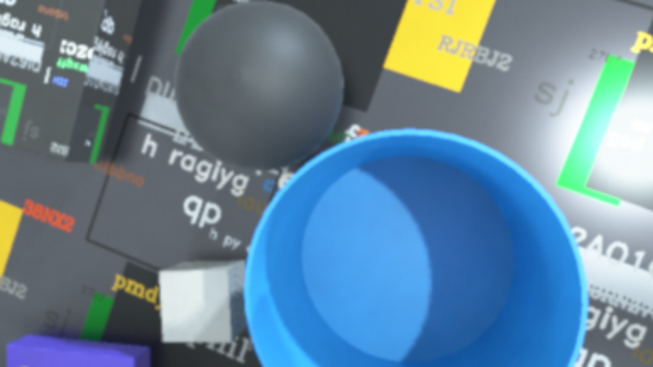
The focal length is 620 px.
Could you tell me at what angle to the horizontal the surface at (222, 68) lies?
Roughly 10 deg

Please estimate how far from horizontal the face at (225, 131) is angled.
Roughly 37 deg

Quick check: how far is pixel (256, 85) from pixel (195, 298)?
Roughly 3.8 inches

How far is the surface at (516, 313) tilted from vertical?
Roughly 3 deg

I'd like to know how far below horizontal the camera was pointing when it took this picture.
Roughly 83 deg

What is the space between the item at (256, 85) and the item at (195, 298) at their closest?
Roughly 1.7 inches

